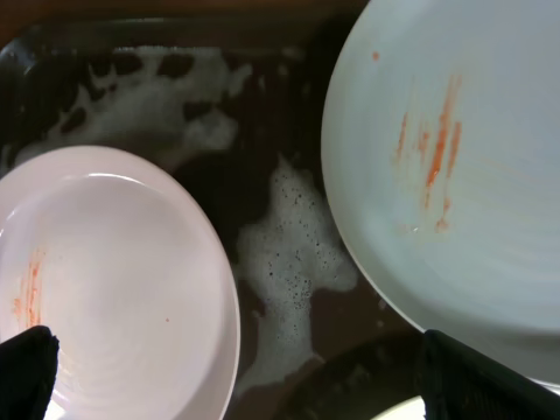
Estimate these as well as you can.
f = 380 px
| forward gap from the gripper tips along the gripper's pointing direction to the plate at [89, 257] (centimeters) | 11.7 |
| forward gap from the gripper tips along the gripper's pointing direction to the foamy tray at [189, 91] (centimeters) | 15.1 |
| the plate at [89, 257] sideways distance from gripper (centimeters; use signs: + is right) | -8.6 |
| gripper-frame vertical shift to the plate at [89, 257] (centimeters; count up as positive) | -4.7 |
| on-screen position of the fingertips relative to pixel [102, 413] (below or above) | above |
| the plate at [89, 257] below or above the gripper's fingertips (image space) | above |
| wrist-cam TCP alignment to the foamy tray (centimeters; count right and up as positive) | [-2.7, +4.2] |
